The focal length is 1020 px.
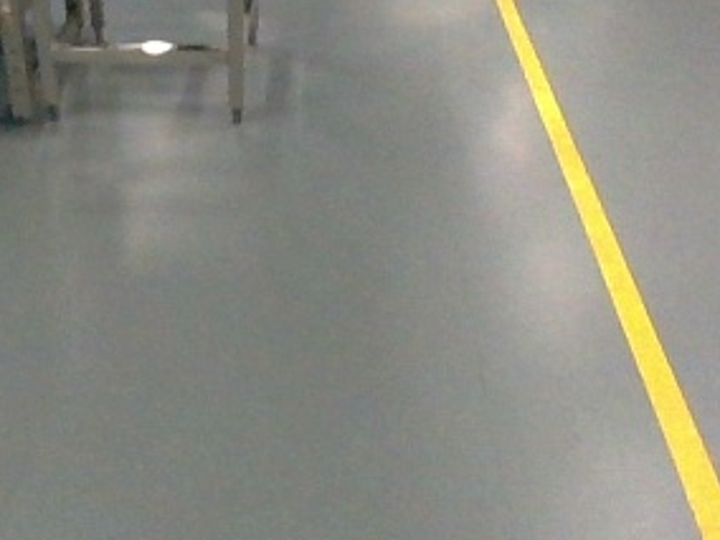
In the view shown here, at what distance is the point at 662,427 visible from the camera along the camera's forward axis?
65.27 inches

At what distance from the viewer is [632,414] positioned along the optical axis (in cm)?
167.8

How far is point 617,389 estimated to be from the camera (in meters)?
1.734

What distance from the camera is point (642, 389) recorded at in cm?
173.8
